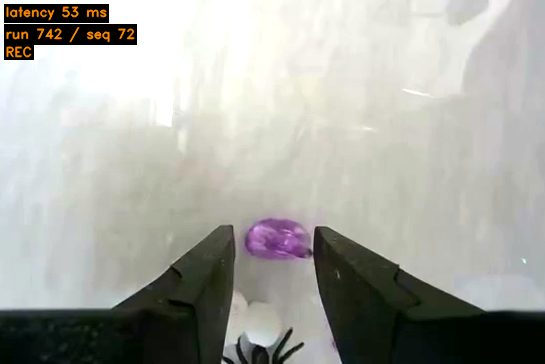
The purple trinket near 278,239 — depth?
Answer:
0.110 meters.
